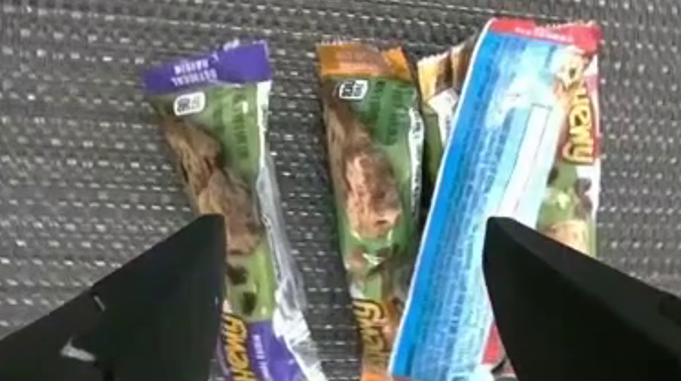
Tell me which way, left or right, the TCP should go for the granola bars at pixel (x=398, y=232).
Right.
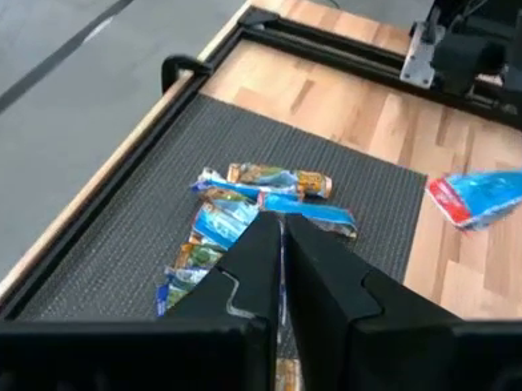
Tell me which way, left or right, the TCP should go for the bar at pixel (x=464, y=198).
Right.
